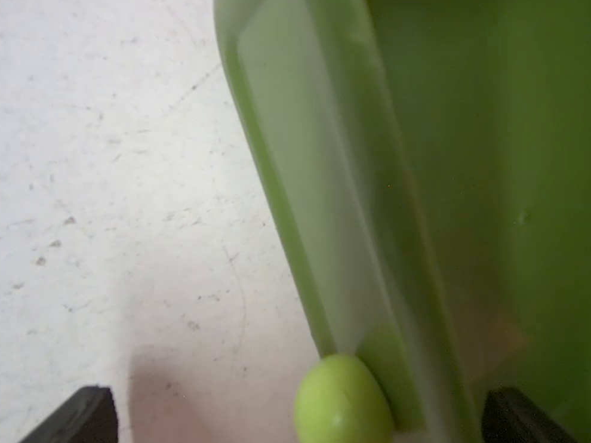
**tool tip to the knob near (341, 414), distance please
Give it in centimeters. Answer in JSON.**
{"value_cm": 0.9}

